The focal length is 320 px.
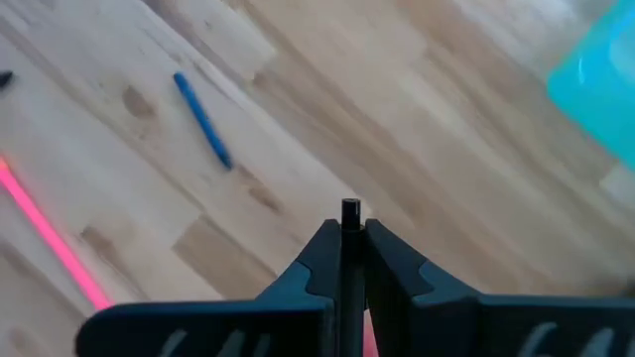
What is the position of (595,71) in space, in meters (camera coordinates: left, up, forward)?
(-0.172, 0.068, 0.202)

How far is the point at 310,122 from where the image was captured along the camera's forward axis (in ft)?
0.840

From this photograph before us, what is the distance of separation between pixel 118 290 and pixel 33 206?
0.323 ft

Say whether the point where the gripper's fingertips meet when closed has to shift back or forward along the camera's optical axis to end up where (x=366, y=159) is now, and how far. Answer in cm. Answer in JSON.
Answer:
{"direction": "forward", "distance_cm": 14.4}

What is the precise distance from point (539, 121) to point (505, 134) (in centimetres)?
2.8

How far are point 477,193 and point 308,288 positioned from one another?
0.224m

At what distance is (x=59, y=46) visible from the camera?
264 mm

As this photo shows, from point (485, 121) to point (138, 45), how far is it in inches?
11.31

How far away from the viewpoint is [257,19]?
26.0cm

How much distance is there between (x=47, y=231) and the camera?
10.21 inches

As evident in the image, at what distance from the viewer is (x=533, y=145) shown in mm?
250

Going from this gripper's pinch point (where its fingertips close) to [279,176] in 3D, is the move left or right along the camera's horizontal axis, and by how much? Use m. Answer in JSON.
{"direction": "left", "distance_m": 0.046}

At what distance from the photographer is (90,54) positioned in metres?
0.263

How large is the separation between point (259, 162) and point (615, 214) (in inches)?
11.00

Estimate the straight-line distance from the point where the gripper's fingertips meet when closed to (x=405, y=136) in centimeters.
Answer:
16.2

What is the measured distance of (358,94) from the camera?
0.255 metres

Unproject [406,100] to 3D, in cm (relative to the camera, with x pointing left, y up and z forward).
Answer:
(-6.5, 6.3, 25.4)

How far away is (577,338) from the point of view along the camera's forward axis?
0.119 ft

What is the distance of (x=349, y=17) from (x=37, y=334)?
1.179 feet

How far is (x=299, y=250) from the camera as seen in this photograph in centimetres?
25.3

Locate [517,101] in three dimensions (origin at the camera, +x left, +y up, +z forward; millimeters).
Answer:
(-152, 61, 251)

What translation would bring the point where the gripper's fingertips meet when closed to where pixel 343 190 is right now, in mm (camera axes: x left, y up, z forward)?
(-5, 10, 144)
